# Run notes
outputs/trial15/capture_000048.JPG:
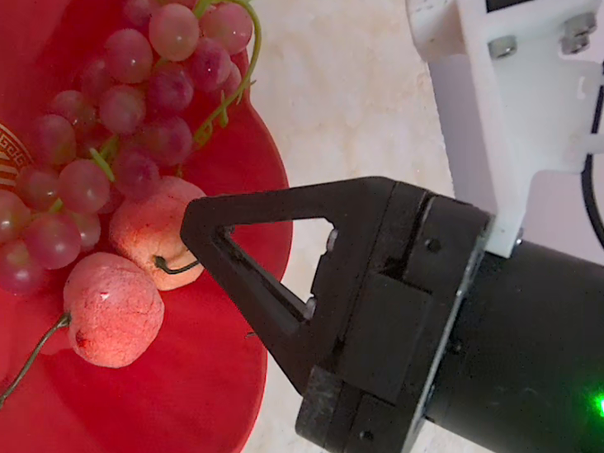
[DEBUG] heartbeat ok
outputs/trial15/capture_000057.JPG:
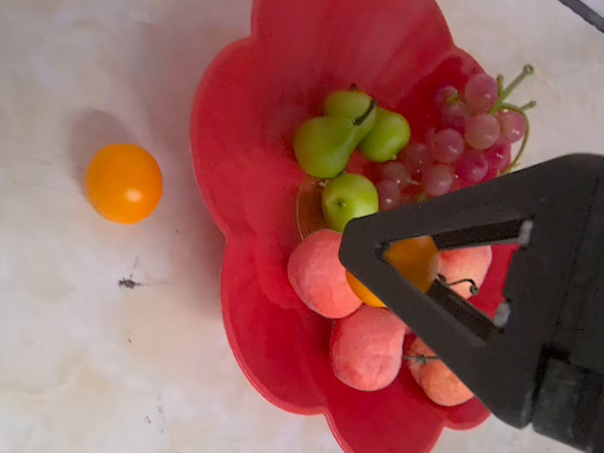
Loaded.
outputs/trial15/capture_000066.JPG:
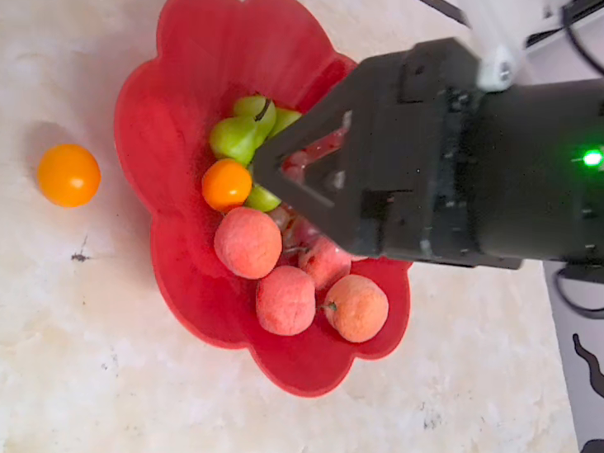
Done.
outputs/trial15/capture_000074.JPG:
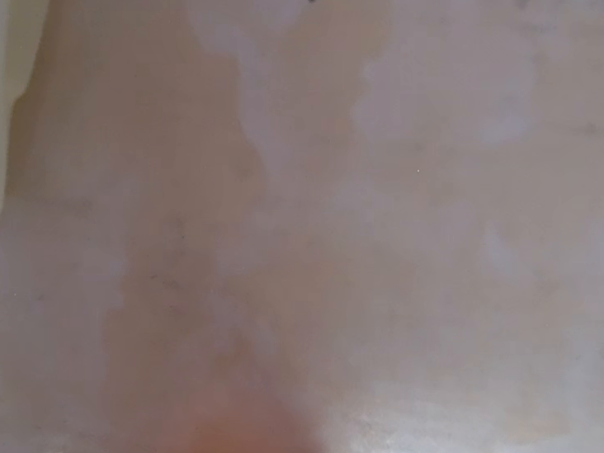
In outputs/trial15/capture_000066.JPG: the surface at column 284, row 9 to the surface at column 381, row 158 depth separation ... 20.7 centimetres
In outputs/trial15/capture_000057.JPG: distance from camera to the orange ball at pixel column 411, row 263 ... 19.6 centimetres
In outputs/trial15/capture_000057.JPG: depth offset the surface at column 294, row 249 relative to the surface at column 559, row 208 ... 16.5 centimetres
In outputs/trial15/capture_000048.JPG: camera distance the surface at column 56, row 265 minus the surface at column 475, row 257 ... 6.0 centimetres
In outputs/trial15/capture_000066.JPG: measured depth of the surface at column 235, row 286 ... 36.6 centimetres
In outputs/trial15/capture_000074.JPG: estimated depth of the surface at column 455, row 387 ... 9.9 centimetres
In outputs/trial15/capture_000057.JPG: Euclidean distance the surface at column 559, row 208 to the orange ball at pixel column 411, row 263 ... 5.8 centimetres
